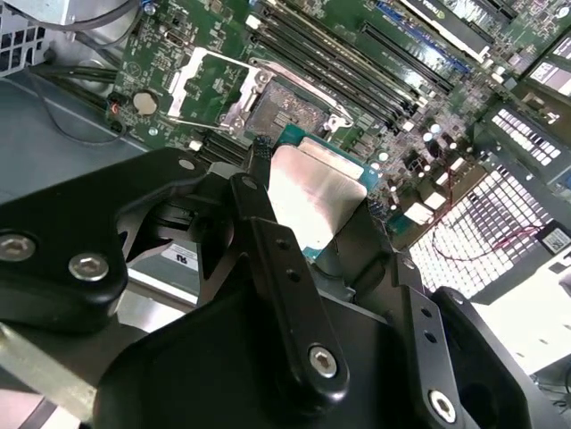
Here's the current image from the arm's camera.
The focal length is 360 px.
1. Tell me the distance from the viewpoint to the spot at pixel x=47, y=54.
About 12.0 in.
2. How far into the scene is the spot at pixel x=480, y=81, counting from the camera?
About 11.4 in.
3. what depth is the spot at pixel x=338, y=323 at
About 3.2 in.
4. For this image, is the spot at pixel x=135, y=182 less than 2 in away from the camera?
No.
5. From this vantage point, how far off is the spot at pixel x=370, y=111?
About 12.0 in.
